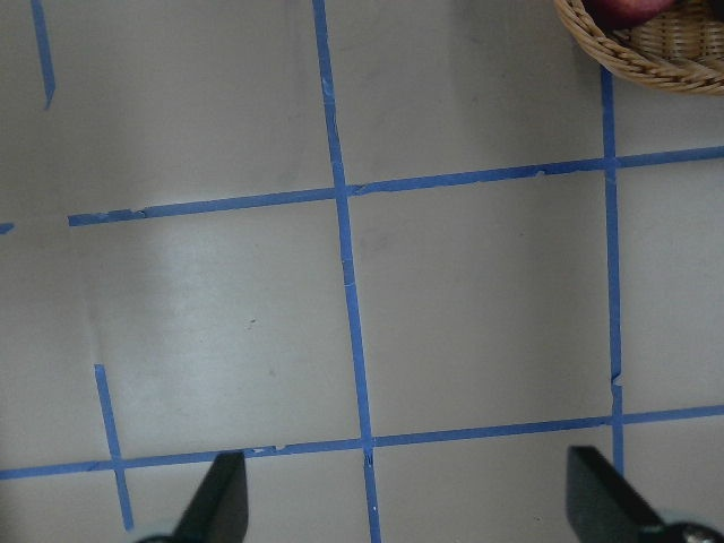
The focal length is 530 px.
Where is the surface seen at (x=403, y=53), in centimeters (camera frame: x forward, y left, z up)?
(44.6, -3.4, 18.7)

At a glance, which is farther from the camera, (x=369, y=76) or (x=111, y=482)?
(x=111, y=482)

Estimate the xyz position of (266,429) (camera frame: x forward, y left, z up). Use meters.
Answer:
(0.507, 0.094, -0.151)

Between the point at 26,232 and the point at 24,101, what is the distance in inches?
4.55

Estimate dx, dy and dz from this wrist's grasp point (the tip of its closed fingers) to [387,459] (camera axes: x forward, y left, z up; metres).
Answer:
(0.350, -0.011, -0.124)

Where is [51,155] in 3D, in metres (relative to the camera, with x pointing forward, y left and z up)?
(0.465, 0.277, 0.105)

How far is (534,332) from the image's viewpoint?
48.7 cm

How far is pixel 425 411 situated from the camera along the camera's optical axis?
50.2 centimetres

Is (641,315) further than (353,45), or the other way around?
(641,315)

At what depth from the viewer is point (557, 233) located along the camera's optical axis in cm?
47.1

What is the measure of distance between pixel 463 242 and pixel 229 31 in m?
0.272

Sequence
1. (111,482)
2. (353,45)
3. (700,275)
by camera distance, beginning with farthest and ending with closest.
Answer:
(111,482), (700,275), (353,45)

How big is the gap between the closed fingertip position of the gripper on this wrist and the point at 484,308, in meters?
0.339

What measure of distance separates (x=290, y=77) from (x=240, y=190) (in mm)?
107

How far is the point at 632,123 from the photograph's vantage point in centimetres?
45.3

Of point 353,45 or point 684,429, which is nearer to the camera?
point 353,45

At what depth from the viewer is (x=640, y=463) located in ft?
1.669

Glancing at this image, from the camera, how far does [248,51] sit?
44.8 cm

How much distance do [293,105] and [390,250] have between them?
0.152 meters

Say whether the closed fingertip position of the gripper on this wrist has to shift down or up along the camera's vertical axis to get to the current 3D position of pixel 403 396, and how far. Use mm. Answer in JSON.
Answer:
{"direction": "down", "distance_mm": 59}

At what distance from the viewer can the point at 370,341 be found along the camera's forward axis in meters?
0.491

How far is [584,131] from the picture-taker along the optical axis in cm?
45.5

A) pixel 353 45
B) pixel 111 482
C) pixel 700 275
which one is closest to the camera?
pixel 353 45

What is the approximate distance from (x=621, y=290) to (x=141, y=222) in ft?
1.443

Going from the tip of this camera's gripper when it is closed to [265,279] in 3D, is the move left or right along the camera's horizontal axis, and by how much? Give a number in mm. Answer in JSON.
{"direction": "left", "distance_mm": 102}

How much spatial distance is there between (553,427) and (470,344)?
0.117 m

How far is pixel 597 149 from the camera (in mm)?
458
